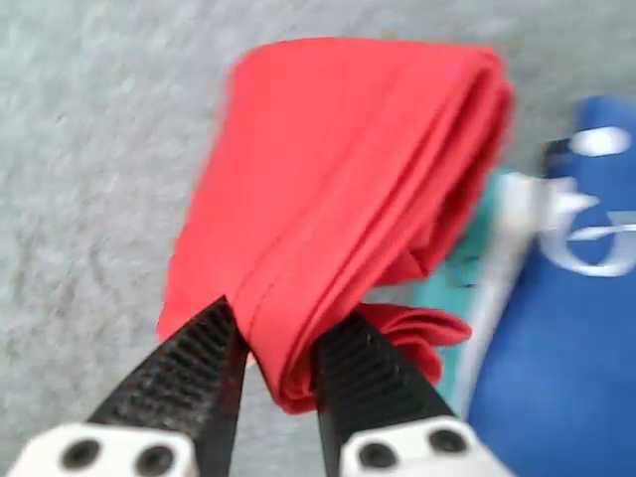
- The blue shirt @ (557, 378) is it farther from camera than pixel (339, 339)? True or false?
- True
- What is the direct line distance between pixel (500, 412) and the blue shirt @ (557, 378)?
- 2.4cm
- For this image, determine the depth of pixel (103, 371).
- 26.0cm
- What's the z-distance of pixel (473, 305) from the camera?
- 21.4cm
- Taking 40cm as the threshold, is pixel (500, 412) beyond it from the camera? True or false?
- False
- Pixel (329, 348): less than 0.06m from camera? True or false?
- False
